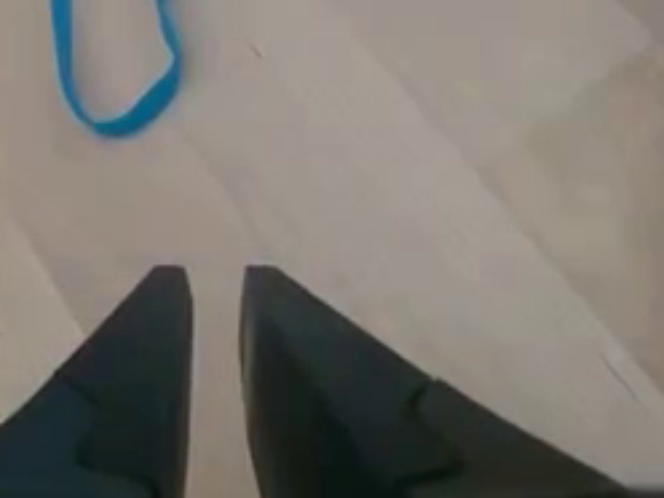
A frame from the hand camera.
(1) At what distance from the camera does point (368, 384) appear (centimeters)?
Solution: Maybe 7.7 centimeters.
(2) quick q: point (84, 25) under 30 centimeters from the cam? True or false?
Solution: true
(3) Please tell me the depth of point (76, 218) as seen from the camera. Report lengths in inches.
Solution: Point (76, 218) sits about 8.0 inches away.
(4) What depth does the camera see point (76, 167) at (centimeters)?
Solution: About 20.6 centimeters.
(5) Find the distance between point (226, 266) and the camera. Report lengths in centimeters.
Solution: Approximately 19.9 centimeters.
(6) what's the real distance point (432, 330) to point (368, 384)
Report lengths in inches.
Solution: ~4.6 inches
